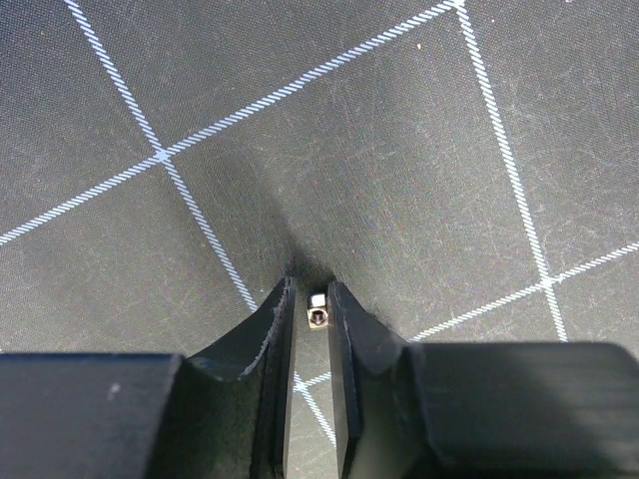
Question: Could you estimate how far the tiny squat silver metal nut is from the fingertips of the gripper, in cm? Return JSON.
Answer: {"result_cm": 1.3}

